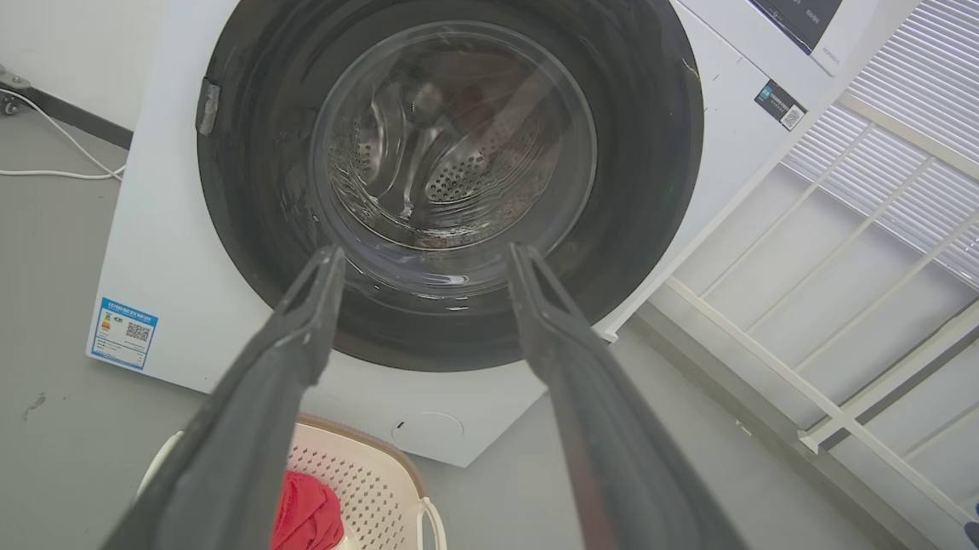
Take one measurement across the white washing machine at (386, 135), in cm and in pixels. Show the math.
True size ≈ 62.4 cm
Endpoints: (149, 74), (717, 222)
Size in the image = √((717 − 149)² + (222 − 74)²) = 587 px
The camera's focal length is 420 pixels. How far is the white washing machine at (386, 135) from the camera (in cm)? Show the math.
Distance = focal length × true size ÷ size in the image = 420 × 62.4 ÷ 587 = 44.6 cm
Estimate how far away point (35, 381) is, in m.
0.52
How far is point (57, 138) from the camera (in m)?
0.90
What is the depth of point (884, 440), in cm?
135.0
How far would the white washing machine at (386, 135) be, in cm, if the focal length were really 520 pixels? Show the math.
Distance = focal length × true size ÷ size in the image = 520 × 62.4 ÷ 587 = 55.3 cm
